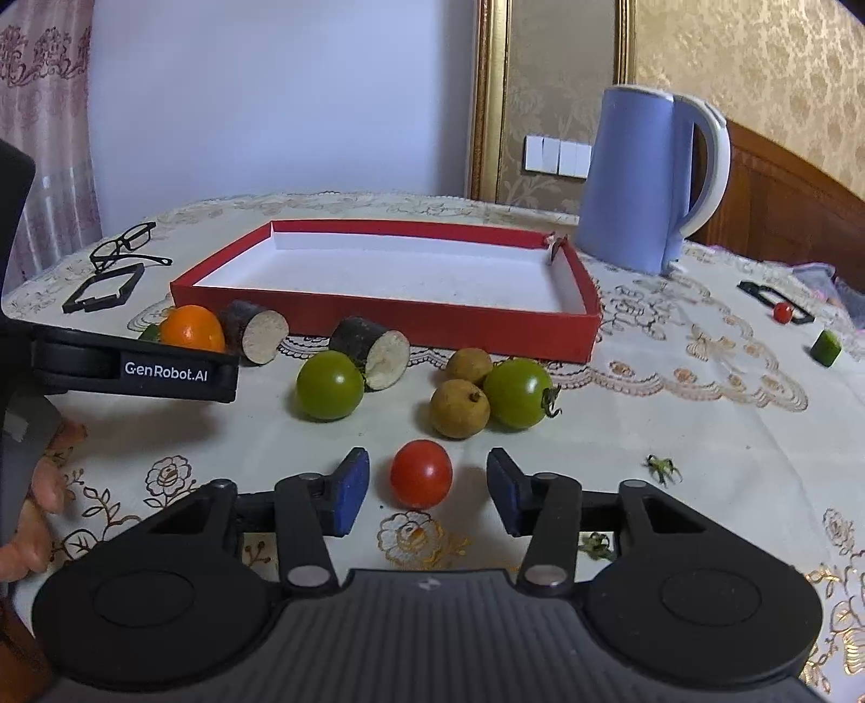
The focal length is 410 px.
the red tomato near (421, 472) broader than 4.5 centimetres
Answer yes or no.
no

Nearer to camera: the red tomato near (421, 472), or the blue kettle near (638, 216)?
the red tomato

